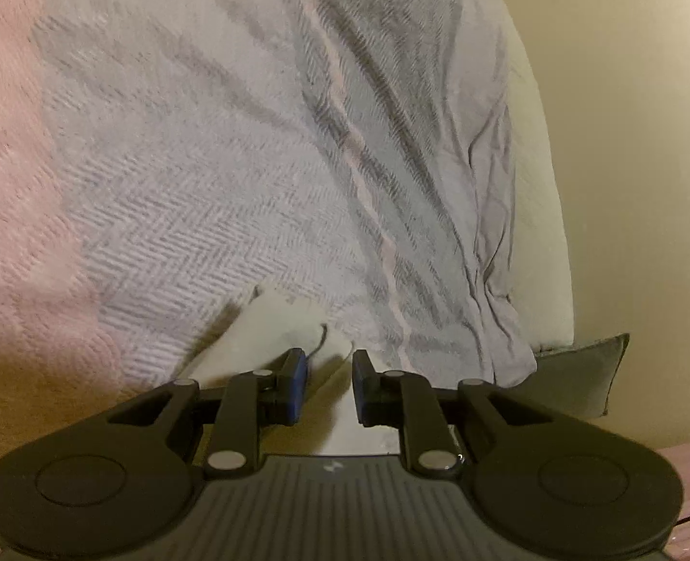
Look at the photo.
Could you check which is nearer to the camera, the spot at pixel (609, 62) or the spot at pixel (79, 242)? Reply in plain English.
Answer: The spot at pixel (79, 242) is closer.
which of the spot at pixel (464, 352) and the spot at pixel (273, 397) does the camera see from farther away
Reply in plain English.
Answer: Looks like the spot at pixel (464, 352).
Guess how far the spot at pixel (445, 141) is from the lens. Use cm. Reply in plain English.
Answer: Depth: 52.8 cm.
